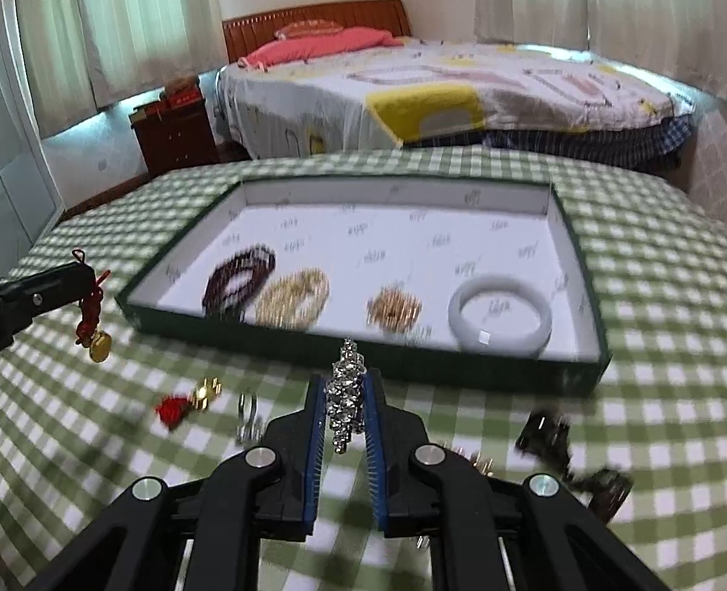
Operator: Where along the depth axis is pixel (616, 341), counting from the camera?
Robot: 0.21 m.
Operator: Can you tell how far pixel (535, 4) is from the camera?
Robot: 1.25 m.
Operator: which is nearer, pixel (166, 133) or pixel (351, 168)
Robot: Pixel (351, 168).
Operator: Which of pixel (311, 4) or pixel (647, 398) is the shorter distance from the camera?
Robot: Pixel (647, 398).
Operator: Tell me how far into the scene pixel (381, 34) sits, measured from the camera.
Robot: 1.89 m.
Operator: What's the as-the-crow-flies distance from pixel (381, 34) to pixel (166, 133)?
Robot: 1.44 m.
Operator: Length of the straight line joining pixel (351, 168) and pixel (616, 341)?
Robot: 0.39 m.
